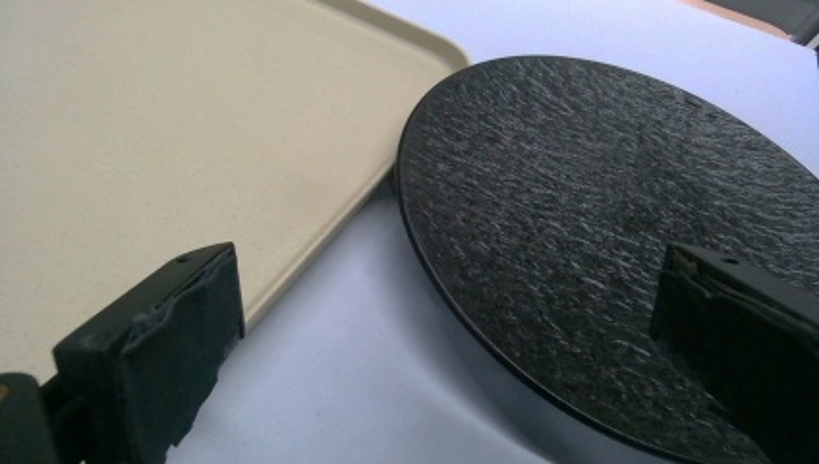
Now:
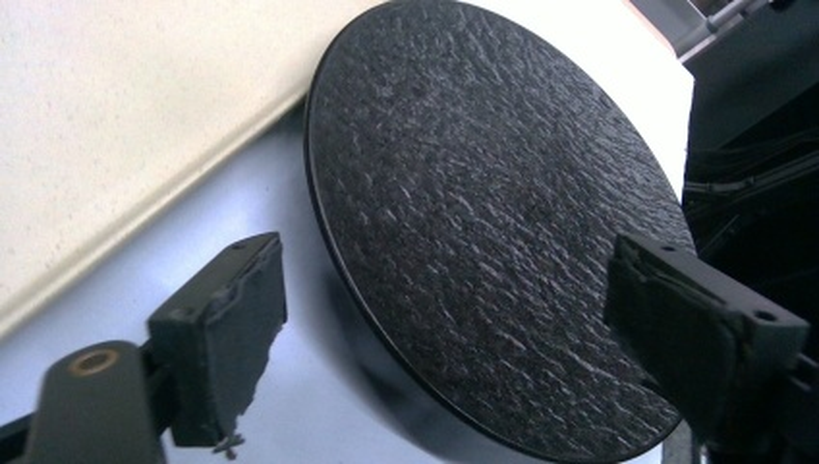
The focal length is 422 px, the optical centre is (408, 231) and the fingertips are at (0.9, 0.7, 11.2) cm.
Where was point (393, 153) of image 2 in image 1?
[477, 194]
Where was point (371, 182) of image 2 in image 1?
[461, 221]
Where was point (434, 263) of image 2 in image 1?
[534, 282]
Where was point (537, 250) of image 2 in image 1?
[646, 258]
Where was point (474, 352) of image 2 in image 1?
[589, 360]
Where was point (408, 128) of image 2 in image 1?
[488, 171]
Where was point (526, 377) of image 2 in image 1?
[656, 383]
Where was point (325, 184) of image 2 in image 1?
[420, 227]
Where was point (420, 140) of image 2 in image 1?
[501, 179]
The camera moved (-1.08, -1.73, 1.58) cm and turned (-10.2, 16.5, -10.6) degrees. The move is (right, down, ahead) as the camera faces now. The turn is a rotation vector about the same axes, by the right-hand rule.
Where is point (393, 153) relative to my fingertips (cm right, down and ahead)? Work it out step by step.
Match in image 1: (477, 194)
Lens distortion: small
Without the rotation = (477, 194) rotated by (10.2, -16.5, 10.6) degrees = (368, 119)
Parallax in y = 119 - 153 = -34 px
Pixels from centre = 119 - 231 = -112 px
Depth = (focal length · move down - pixels from centre · move ahead) / parallax = (422 · (-1.73) - (-112) · 1.58) / (-34) = (-730.06 - (-176.96)) / (-34) = -553.1 / (-34) = 16.3 cm
Right of the camera = (x - centre x) · depth / focal length = (393 - 408) · 16.3 / 422 = -0.6 cm
Down from the camera = (y - centre y) · depth / focal length = (153 - 231) · 16.3 / 422 = -3.0 cm
Offset = (right, down, depth) - fingertips = (-0.6, -3.0, 16.3) - (0.9, 0.7, 11.2) = (-1.5, -3.7, 5.1) cm
Between the fingers? no
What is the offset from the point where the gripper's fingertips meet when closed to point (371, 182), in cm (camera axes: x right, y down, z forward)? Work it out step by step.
Match in image 1: (461, 221)
Lens distortion: small
Without the rotation = (461, 221) rotated by (10.2, -16.5, 10.6) degrees = (347, 143)
Parallax in y = 143 - 182 = -39 px
Pixels from centre = 143 - 231 = -88 px
Depth = (focal length · move down - pixels from centre · move ahead) / parallax = (422 · (-1.73) - (-88) · 1.58) / (-39) = (-730.06 - (-139.04)) / (-39) = -591.02 / (-39) = 15.2 cm
Right of the camera = (x - centre x) · depth / focal length = (371 - 408) · 15.2 / 422 = -1.3 cm
Down from the camera = (y - centre y) · depth / focal length = (182 - 231) · 15.2 / 422 = -1.8 cm
Offset = (right, down, depth) - fingertips = (-1.3, -1.8, 15.2) - (0.9, 0.7, 11.2) = (-2.2, -2.5, 4.0) cm
Between the fingers? no
